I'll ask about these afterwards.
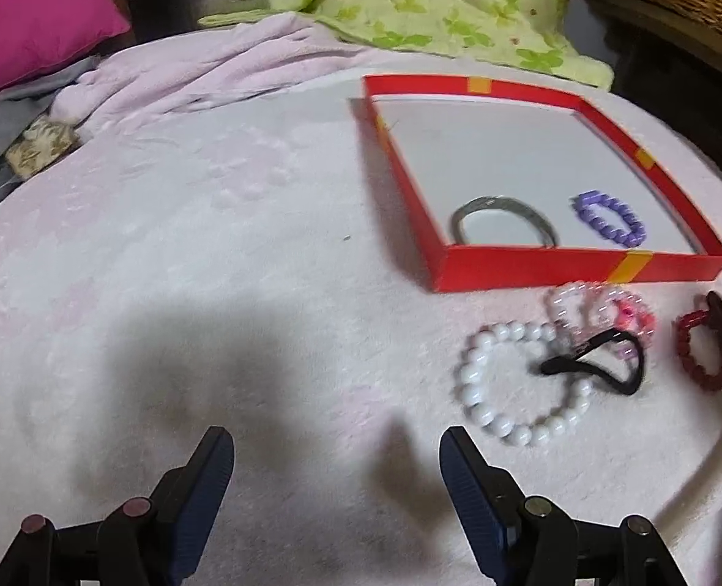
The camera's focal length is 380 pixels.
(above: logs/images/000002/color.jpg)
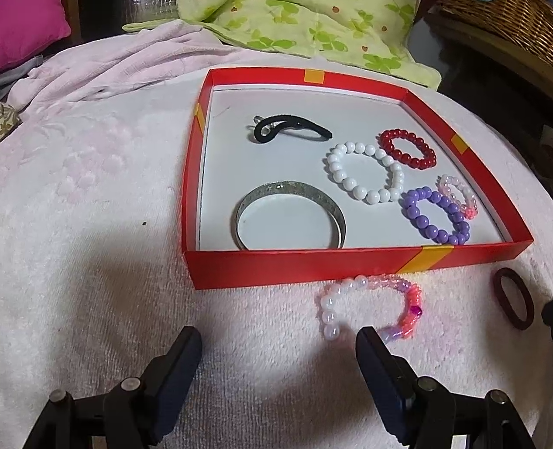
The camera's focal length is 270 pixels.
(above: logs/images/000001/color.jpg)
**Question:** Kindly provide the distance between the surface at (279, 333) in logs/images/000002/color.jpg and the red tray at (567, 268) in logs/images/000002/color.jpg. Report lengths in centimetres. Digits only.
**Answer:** 15.5

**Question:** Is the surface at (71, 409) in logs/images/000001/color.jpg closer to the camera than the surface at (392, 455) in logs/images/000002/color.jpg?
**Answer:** yes

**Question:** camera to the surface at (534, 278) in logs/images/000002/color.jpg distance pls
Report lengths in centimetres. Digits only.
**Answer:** 18.7

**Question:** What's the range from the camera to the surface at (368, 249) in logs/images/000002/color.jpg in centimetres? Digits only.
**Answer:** 21.3

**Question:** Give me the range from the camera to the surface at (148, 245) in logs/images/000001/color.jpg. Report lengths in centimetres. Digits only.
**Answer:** 14.6

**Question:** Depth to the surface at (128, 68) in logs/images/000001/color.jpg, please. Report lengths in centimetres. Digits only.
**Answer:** 34.8

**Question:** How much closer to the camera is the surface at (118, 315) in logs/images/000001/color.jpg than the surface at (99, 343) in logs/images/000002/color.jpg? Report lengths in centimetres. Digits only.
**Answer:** 5.4

